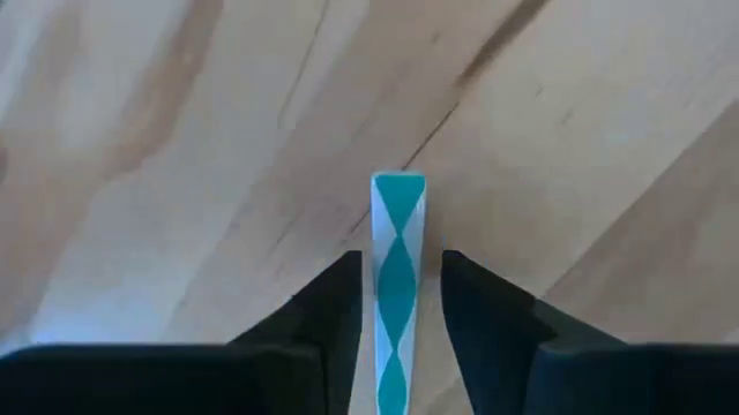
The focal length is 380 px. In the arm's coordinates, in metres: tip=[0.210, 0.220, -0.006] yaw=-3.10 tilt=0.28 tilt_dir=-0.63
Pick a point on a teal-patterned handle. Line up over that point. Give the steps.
Teal-patterned handle: at (397, 277)
Going straight down, the gripper lands at: (403, 271)
Error right in the image ≈ -0.001 m
Error up in the image ≈ 0.000 m
Image right, in the arm's axes = (cos(yaw), sin(yaw)) = (cos(-3.10), sin(-3.10)) = (-0.999, -0.042)
Image up, in the arm's axes = (-sin(yaw), cos(yaw)) = (0.042, -0.999)
Move = error right × image right + error up × image up = -0.001 × (-0.999, -0.042) + 0.000 × (0.042, -0.999) = (0.001, 0.000) m
New position = tip + move = (0.210, 0.220) + (0.001, 0.000) = (0.211, 0.220) m
Distance to move = √(0.001² + 0.000²) = 0.001 m
Already lined up (within 0.02 m)? 0.001 < 0.02, so yes
